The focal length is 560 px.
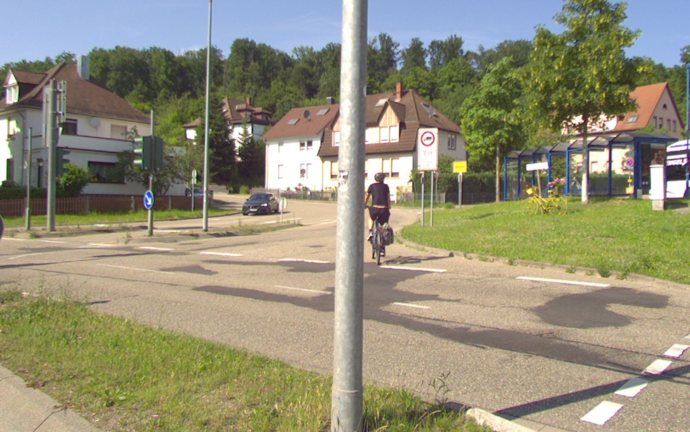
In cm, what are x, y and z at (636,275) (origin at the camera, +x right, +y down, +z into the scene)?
(478, 94, 924)

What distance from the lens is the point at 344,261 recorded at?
39.7ft

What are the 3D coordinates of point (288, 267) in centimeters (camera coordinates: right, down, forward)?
(-112, 100, 1127)

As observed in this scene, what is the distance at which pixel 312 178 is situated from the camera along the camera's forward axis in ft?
198

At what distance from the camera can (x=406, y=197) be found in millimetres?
50592

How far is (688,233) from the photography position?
12.5 m

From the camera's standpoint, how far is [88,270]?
38.5ft

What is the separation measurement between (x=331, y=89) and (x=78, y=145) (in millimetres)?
40373

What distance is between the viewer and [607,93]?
62.5ft

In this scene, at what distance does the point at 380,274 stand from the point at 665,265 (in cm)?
469

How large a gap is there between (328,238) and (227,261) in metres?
5.98

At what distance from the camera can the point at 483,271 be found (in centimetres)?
1008

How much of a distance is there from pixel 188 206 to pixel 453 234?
96.4 ft

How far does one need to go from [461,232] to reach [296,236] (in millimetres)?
6224

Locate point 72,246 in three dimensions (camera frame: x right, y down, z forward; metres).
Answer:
(-8.58, 0.91, 17.96)

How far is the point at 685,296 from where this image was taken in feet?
24.5

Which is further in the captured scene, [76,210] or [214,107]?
[214,107]

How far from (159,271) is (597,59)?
1560cm

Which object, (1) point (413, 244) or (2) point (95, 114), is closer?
(1) point (413, 244)

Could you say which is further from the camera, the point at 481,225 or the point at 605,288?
the point at 481,225

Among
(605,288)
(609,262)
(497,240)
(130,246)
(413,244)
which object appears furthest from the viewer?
(130,246)

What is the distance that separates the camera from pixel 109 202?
36008 mm

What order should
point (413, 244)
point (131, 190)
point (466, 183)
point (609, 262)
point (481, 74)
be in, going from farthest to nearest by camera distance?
point (466, 183)
point (131, 190)
point (481, 74)
point (413, 244)
point (609, 262)
